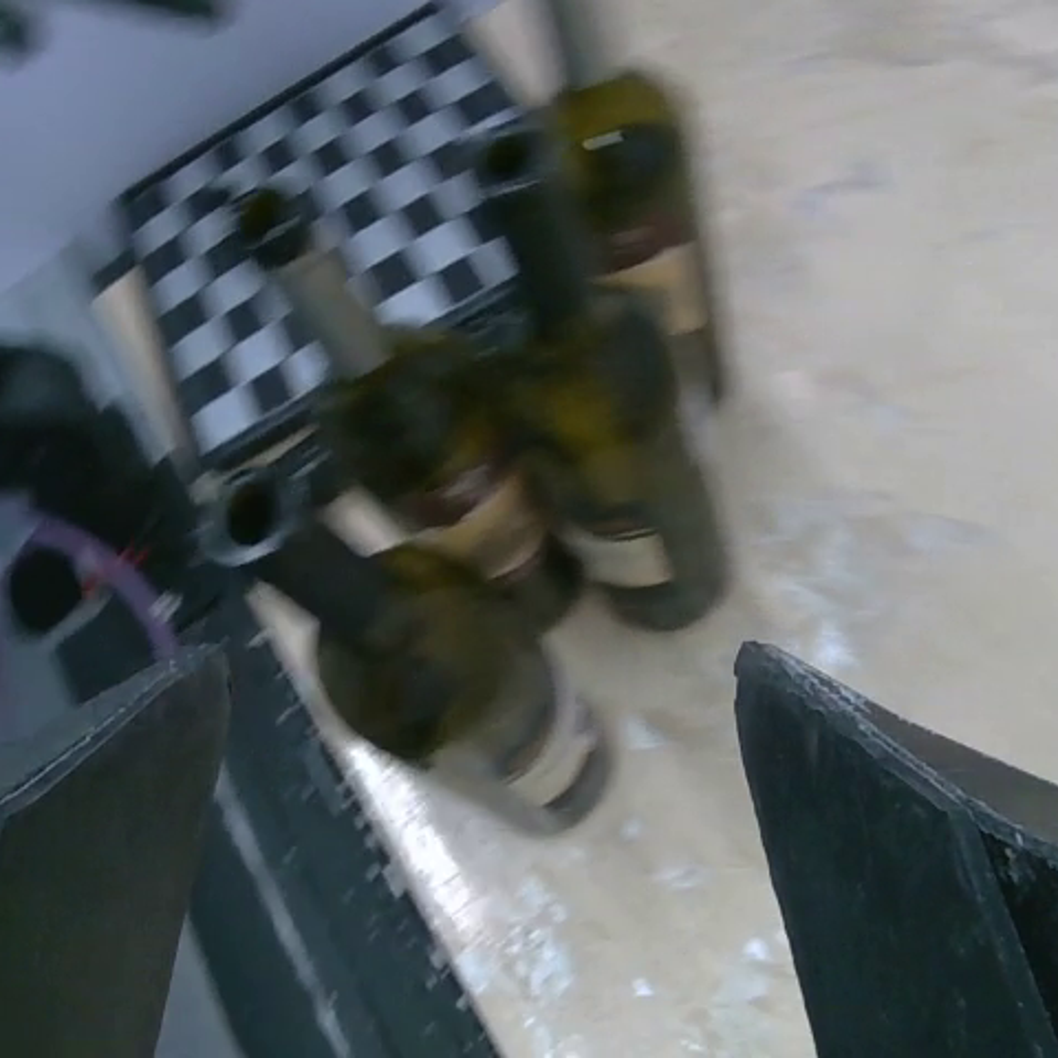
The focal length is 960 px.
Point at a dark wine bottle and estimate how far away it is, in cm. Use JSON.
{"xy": [413, 435], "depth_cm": 35.8}
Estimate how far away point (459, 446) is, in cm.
36.9
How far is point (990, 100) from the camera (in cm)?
57.9
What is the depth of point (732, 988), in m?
0.420
